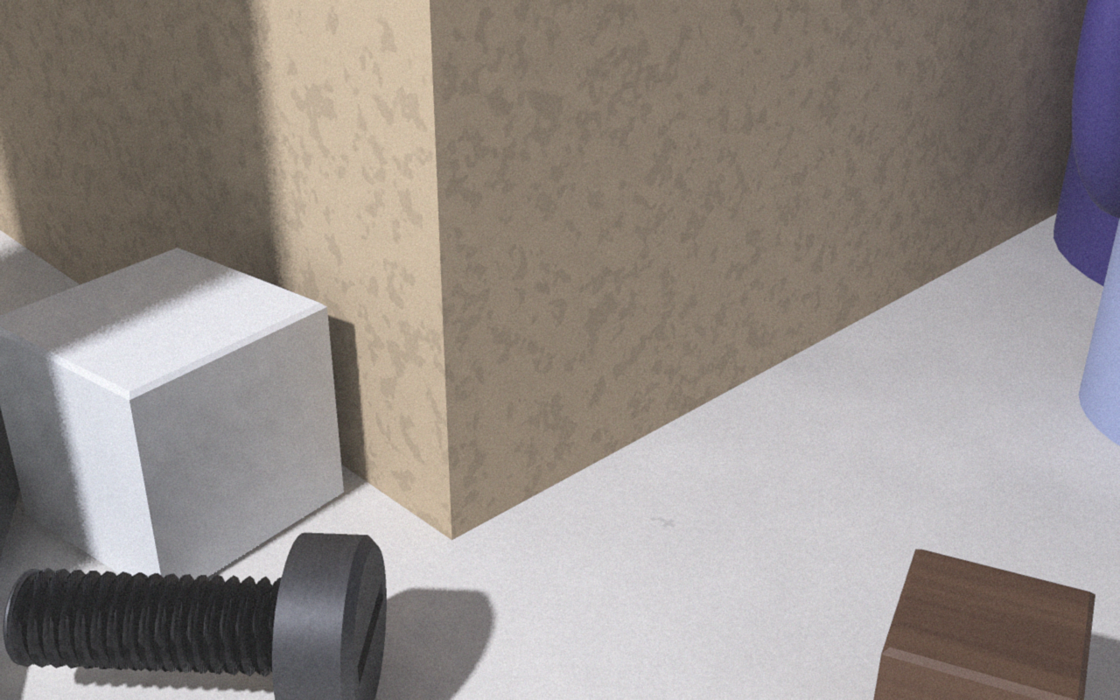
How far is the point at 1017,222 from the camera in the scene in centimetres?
28.7

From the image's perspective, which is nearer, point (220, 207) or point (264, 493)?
point (264, 493)

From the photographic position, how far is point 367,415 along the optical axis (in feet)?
0.63

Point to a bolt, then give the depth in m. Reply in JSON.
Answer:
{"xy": [217, 620], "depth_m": 0.145}

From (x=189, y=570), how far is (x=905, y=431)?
0.12 metres

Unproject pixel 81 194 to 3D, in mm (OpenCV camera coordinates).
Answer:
(-94, -31, 245)

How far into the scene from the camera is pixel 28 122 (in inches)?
9.95

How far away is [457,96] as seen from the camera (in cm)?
15.6

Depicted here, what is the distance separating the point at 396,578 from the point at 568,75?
0.243ft

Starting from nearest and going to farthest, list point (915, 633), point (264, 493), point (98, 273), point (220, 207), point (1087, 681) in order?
point (915, 633)
point (1087, 681)
point (264, 493)
point (220, 207)
point (98, 273)

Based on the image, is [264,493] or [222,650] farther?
[264,493]

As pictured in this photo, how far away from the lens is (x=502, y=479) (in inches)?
7.40

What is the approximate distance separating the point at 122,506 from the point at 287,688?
43mm

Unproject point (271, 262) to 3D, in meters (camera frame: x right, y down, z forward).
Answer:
(-0.046, -0.014, 0.197)

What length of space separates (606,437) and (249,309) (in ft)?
0.20

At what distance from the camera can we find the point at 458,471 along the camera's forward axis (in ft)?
0.59

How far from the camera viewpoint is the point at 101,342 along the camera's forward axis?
0.549 feet

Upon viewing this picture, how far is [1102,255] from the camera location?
263 mm
